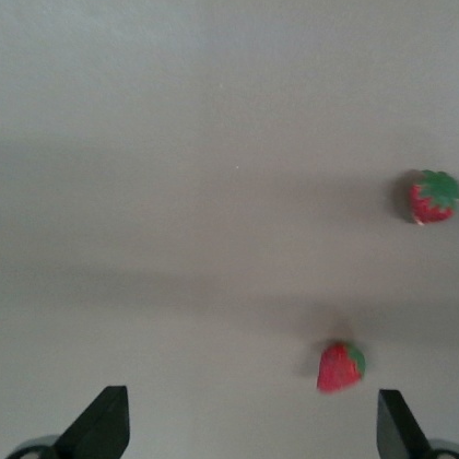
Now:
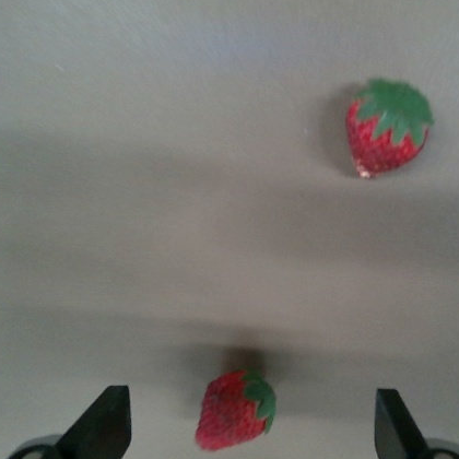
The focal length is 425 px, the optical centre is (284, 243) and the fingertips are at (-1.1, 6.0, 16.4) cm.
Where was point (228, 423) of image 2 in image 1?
[338, 375]
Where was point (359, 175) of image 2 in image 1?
[416, 223]
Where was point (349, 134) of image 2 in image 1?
[412, 202]
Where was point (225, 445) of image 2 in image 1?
[336, 389]
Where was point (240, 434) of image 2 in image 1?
[345, 382]
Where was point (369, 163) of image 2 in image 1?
[424, 219]
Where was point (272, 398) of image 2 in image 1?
[363, 359]
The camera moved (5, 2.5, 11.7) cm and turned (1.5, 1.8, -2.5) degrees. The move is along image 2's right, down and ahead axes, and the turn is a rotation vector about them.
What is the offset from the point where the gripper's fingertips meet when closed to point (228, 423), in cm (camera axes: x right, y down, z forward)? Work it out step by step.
Same point in image 1: (338, 375)
Lens distortion: small
Without the rotation = (338, 375) rotated by (-1.5, -1.8, 2.5) degrees = (319, 389)
Shift in x = 319 - 228 = 91 px
Pixels from centre = 319 - 284 = 35 px
Depth = (focal length * move right - pixels from centre * move ahead) / shift = (425 * 5 - 35 * 11.7) / 91 = (2125 - 409.5) / 91 = 1715.5 / 91 = 18.9 cm
Right of the camera = (x - centre x) * depth / focal length = (228 - 284) * 18.9 / 425 = -2.5 cm
Down from the camera = (y - centre y) * depth / focal length = (423 - 243) * 18.9 / 425 = 8.0 cm
Offset = (right, down, depth) - fingertips = (-2.5, 8.0, 18.9) - (-1.1, 6.0, 16.4) = (-1.4, 2.0, 2.5) cm
Is that point where the fingertips would close? no
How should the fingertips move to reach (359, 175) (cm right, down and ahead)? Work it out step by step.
Same point in image 1: (416, 223)
Lens distortion: small
Without the rotation = (416, 223) rotated by (-1.5, -1.8, 2.5) degrees = (402, 240)
Shift in y = 240 - 175 = 65 px
Pixels from centre = 240 - 243 = -3 px
Depth = (focal length * move down - pixels from centre * move ahead) / shift = (425 * 2.5 - (-3) * 11.7) / 65 = (1062.5 - (-35.1)) / 65 = 1097.6 / 65 = 16.9 cm
Right of the camera = (x - centre x) * depth / focal length = (359 - 284) * 16.9 / 425 = 3.0 cm
Down from the camera = (y - centre y) * depth / focal length = (175 - 243) * 16.9 / 425 = -2.7 cm
Offset = (right, down, depth) - fingertips = (3.0, -2.7, 16.9) - (-1.1, 6.0, 16.4) = (4.1, -8.7, 0.5) cm
Is that point where the fingertips would close? no
